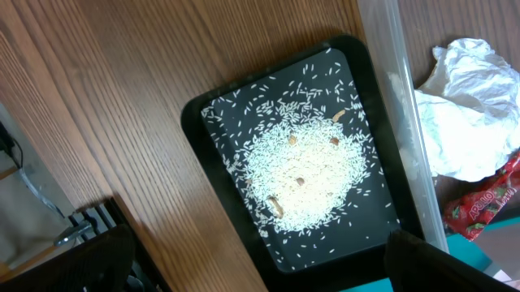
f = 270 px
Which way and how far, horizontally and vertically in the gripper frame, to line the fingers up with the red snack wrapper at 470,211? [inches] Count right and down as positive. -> [8.7, 4.5]
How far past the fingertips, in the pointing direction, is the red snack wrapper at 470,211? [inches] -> 5.9
